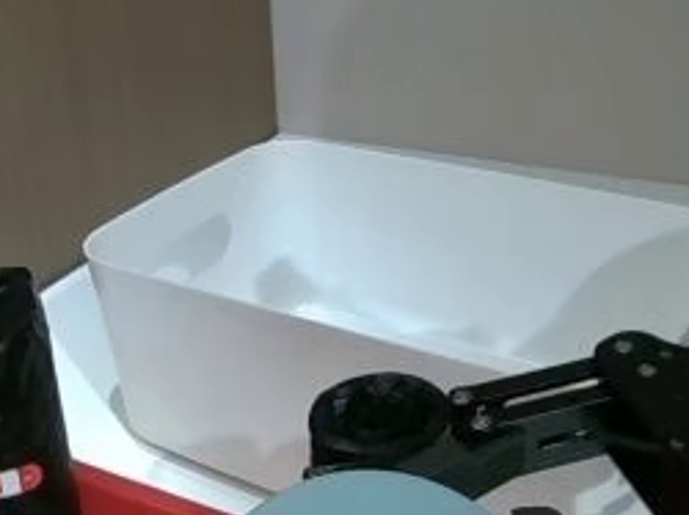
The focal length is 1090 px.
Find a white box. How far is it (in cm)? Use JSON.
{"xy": [301, 265], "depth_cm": 71.1}
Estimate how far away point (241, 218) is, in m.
0.676
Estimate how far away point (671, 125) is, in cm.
89.5
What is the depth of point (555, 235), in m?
0.634
